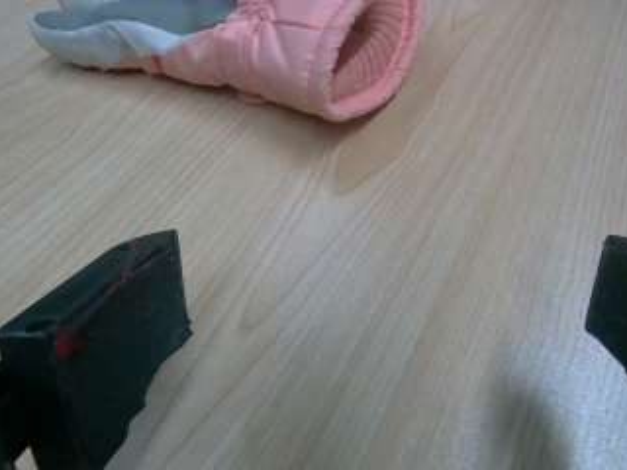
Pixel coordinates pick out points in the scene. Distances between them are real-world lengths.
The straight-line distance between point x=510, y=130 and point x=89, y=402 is 16.4 centimeters.
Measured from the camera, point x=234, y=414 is 11.3 centimeters away.
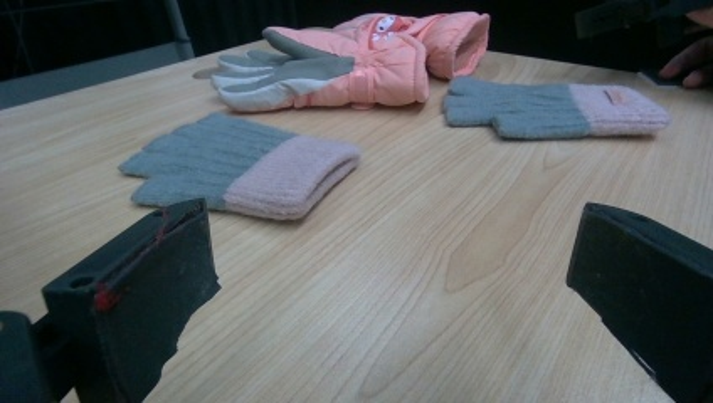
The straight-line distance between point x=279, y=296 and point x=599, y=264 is 12.5 centimeters.
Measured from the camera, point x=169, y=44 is 148.8 centimeters away.
